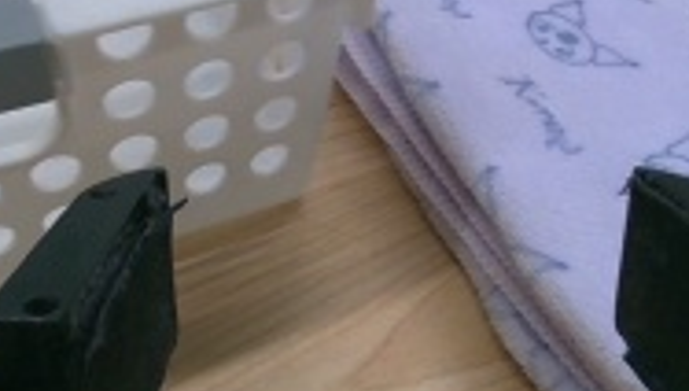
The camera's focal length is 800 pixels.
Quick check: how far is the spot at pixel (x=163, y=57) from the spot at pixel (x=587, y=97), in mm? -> around 107 mm
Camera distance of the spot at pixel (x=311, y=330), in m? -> around 0.175 m
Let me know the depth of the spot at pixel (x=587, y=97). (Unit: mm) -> around 193 mm
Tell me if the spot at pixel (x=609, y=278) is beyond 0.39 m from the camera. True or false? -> false
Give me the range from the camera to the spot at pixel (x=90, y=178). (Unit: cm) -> around 15.0 cm
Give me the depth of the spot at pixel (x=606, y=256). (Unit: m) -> around 0.163 m
